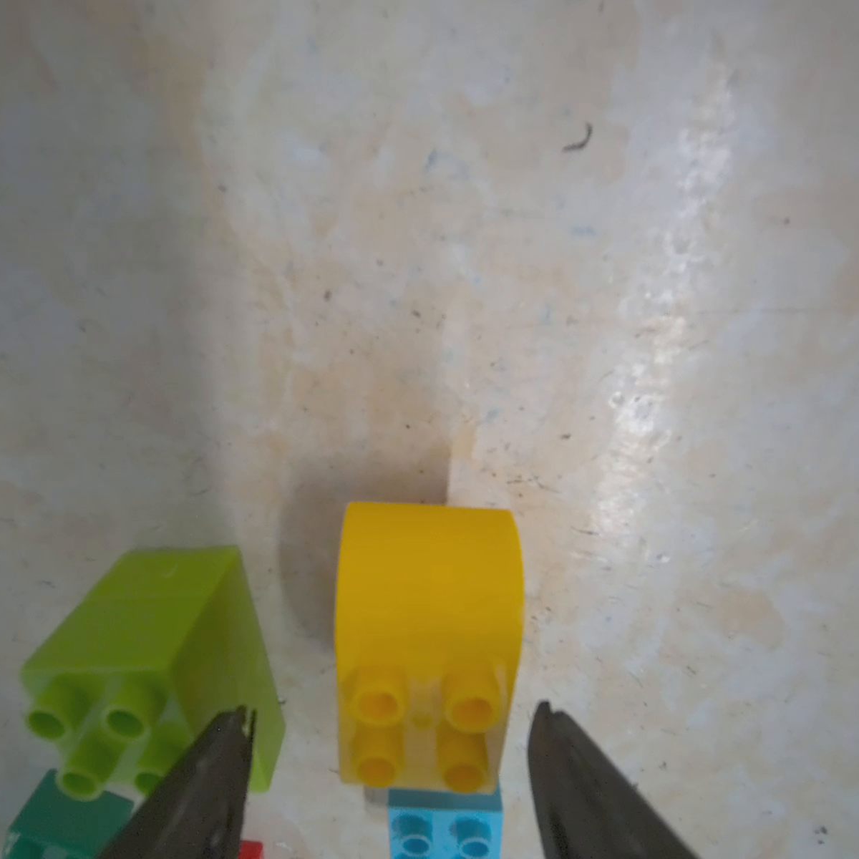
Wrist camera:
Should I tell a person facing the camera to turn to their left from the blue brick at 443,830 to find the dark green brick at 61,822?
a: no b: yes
a
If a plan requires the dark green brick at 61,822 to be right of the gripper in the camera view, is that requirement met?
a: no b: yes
a
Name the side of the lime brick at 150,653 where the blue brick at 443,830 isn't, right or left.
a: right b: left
b
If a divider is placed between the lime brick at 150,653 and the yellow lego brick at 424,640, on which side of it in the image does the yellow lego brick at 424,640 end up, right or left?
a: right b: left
a
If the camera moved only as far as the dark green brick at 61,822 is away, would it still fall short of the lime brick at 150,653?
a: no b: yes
a
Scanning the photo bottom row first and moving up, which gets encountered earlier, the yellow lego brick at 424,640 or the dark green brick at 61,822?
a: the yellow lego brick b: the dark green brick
b
